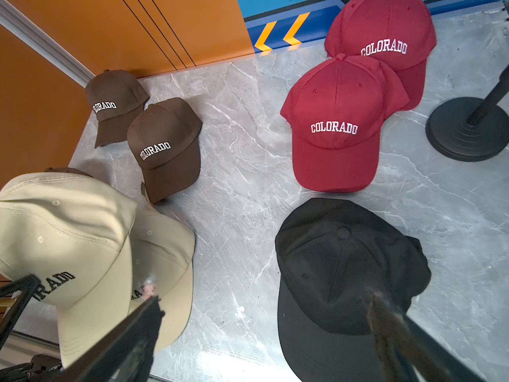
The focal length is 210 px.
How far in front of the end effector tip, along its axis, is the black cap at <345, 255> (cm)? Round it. 14 cm
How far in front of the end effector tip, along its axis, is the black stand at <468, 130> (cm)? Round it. 30 cm
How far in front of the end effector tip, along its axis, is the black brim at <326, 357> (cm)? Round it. 11 cm
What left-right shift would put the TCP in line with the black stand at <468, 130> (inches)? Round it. right by 13 in
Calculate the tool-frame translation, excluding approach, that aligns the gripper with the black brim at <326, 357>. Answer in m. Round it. right by 0.09 m, then down by 0.25 m
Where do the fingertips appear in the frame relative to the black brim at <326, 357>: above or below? above
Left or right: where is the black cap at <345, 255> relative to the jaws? right
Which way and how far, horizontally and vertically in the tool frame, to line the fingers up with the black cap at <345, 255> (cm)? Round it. right by 10 cm, then down by 10 cm
